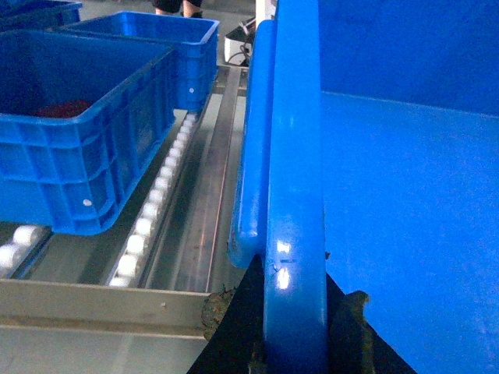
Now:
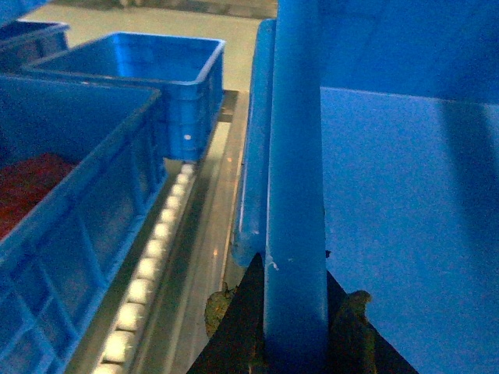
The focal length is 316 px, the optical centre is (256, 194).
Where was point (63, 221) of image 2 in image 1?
[122, 110]
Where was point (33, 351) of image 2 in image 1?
[105, 189]
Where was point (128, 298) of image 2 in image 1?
[154, 187]
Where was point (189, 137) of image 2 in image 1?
[193, 90]
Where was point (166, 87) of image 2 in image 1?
[177, 45]
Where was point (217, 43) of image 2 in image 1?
[212, 23]
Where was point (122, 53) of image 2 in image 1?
[129, 29]
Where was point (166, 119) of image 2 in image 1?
[175, 74]
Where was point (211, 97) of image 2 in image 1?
[209, 65]
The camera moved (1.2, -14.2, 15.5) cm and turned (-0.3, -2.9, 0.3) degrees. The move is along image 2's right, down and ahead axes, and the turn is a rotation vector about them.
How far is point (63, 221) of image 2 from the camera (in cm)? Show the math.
In image 1: (122, 110)
Lens distortion: small
Corrected for the turn = (122, 110) rotated by (0.3, 2.9, -0.3) degrees = (140, 111)
Shift in y = 111 − 221 = -110 px
Pixels from centre = 111 − 194 = -83 px
Depth = (focal length × move down − pixels from centre × move ahead) / shift = (316 × (-14.2) − (-83) × 15.5) / (-110) = (-4487.2 − (-1286.5)) / (-110) = -3200.7 / (-110) = 29.1 cm
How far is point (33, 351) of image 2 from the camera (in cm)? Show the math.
In image 1: (105, 189)
Lens distortion: small
Corrected for the turn = (105, 189) rotated by (0.3, 2.9, -0.3) degrees = (124, 188)
Shift in y = 188 − 351 = -163 px
Pixels from centre = 188 − 194 = -6 px
Depth = (focal length × move down − pixels from centre × move ahead) / shift = (316 × (-14.2) − (-6) × 15.5) / (-163) = (-4487.2 − (-93)) / (-163) = -4394.2 / (-163) = 27.0 cm
